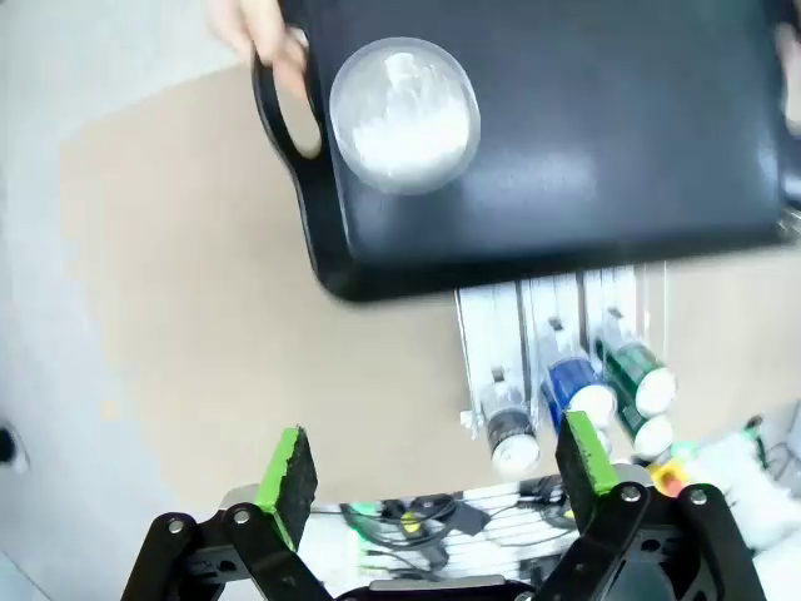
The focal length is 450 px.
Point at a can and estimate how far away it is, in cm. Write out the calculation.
Pixel: (507, 412)
Edge pixels: (487, 432), (534, 423)
Size in pixels = √((534 - 487)² + (432 - 423)²) = 48 px
True size ≈ 5.0 cm
Depth = focal length · true size / size in pixels = 450 · 5.0 / 48 = 46.9 cm
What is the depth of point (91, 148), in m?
0.470
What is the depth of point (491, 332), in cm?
51.9
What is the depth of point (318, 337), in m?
0.538
